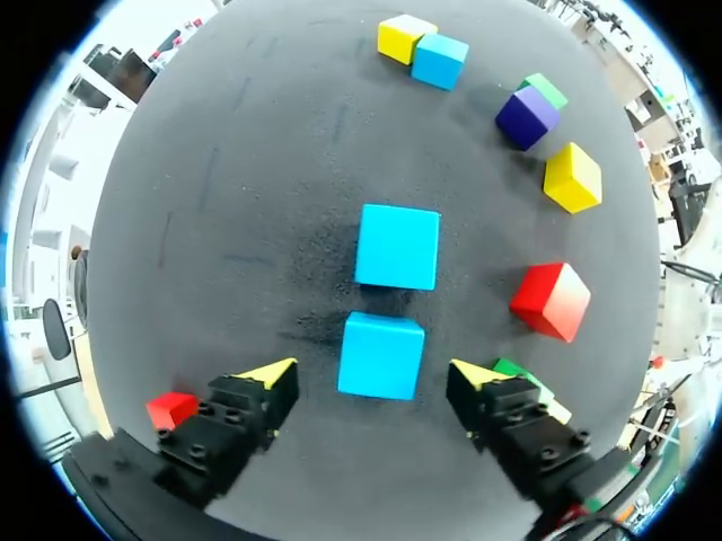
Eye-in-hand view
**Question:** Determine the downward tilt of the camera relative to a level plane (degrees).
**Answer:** 86

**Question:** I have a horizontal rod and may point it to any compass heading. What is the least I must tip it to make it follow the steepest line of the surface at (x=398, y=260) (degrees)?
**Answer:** 0

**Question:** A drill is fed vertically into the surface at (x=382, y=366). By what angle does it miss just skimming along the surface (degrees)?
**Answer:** 90

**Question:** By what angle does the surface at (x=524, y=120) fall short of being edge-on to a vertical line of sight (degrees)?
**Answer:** 4

